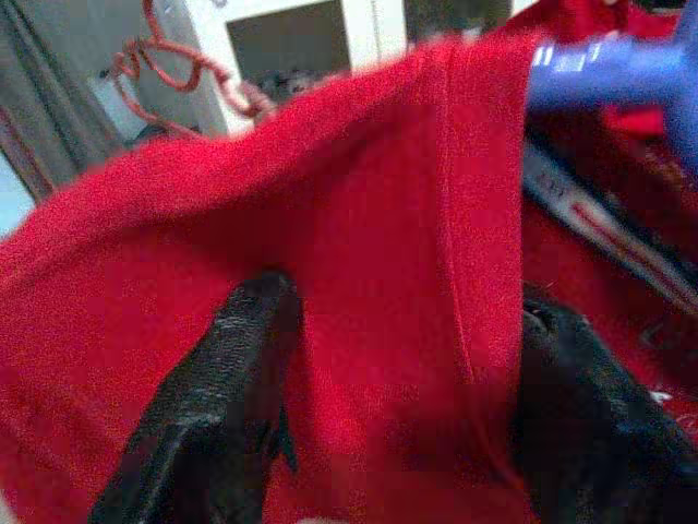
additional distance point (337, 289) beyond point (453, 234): 2.6 cm.
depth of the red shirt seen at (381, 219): 8.3 cm.
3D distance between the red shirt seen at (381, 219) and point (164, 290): 5.6 cm.
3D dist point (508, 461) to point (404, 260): 4.2 cm.
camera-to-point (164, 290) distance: 10.3 cm.
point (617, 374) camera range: 6.3 cm.
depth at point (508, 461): 8.1 cm.
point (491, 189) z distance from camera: 6.6 cm.
